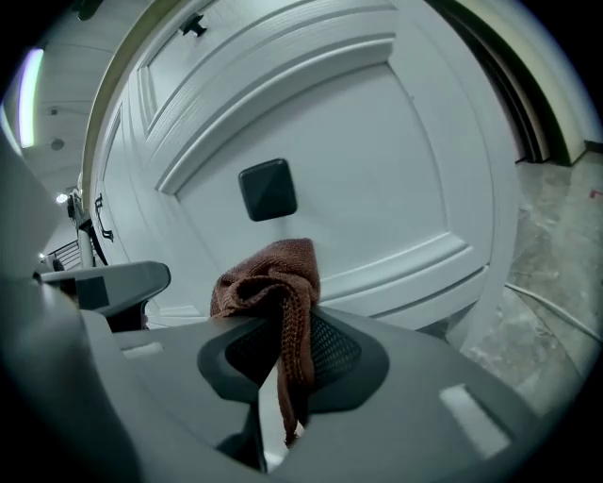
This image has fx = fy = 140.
Which is more close to camera, point 336,181 or the crumpled brown knit cloth located at 272,274? Use a full sentence.
Of point 336,181 and the crumpled brown knit cloth located at 272,274, the shallower in depth is point 336,181.
Report the depth value at point 212,248. [m] Tell me briefly.
The distance from the camera to point 212,248 is 0.120 metres.
distance camera the square black knob located at 268,189
[m] Use a full sentence.
The estimated depth of the square black knob located at 268,189 from the camera is 0.074 metres.
Quick one: depth of point 356,158 (m)? Tell me briefly.
Point 356,158 lies at roughly 0.075 metres from the camera.
From this vantage point, how far off is point 293,316 (m)? Tell me briefly.
The image puts point 293,316 at a depth of 0.094 metres.
What's the distance from my viewpoint to point 378,261 (m)? Tell me briefly.
Point 378,261 sits 0.096 metres from the camera.
Find the depth of point 244,191. [m] Tell me briefly.
The z-distance from the camera to point 244,191 is 0.076 metres.
Along the viewing direction, how far away is point 290,353 (m)? Tell me briefly.
Point 290,353 lies at roughly 0.087 metres from the camera.
